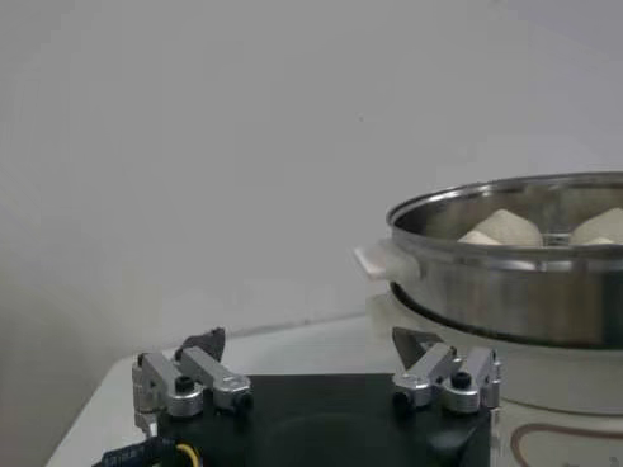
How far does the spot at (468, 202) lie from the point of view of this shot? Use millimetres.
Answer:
514 millimetres
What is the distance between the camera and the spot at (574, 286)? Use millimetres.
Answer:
279 millimetres
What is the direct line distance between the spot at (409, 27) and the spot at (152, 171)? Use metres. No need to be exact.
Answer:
0.45 metres
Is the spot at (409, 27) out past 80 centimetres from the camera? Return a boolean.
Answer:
False
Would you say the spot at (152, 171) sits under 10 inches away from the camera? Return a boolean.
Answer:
False
